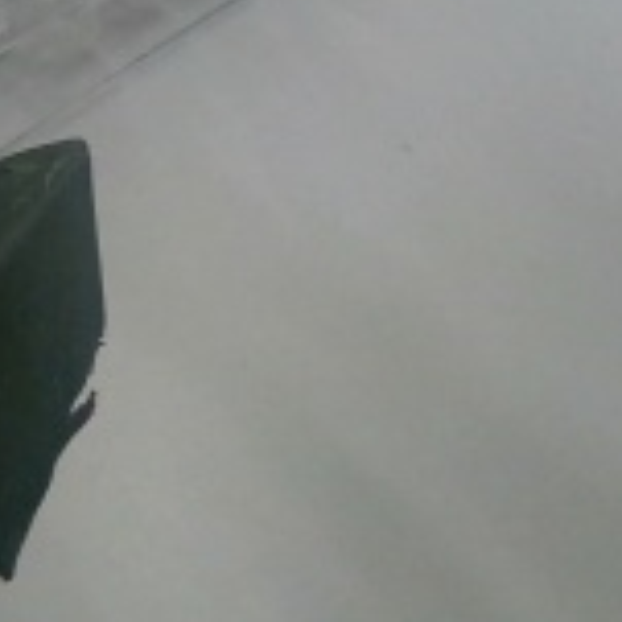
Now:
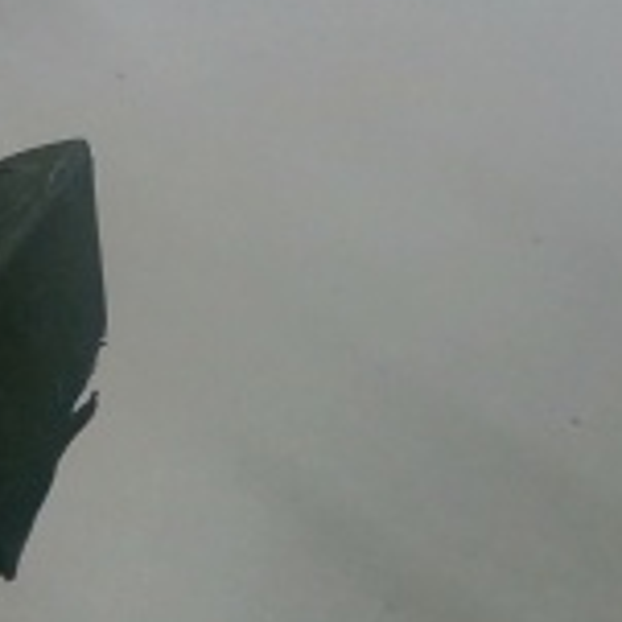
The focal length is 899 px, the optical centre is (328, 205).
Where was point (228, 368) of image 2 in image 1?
[558, 553]
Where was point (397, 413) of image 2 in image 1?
out of view
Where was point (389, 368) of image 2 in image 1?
out of view
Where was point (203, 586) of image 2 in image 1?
out of view
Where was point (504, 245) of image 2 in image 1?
out of view
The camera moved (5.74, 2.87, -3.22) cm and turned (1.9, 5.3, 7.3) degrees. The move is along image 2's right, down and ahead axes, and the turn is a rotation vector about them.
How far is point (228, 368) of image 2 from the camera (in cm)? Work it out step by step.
Match in image 1: (558, 553)
Lens distortion: small
Without the rotation = (558, 553) rotated by (-1.9, -5.3, -7.3) degrees = (517, 553)
Parallax in x = 517 - 228 = 289 px
Pixels from centre = 517 - 328 = 189 px
Depth = (focal length * move right - pixels from centre * move ahead) / parallax = (899 * 5.74 - 189 * (-3.22)) / 289 = (5160.26 - (-608.58)) / 289 = 5768.84 / 289 = 20.0 cm
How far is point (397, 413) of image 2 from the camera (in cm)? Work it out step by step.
Match in image 1: out of view, so can't triangulate
Depth by eye: about 18.9 cm
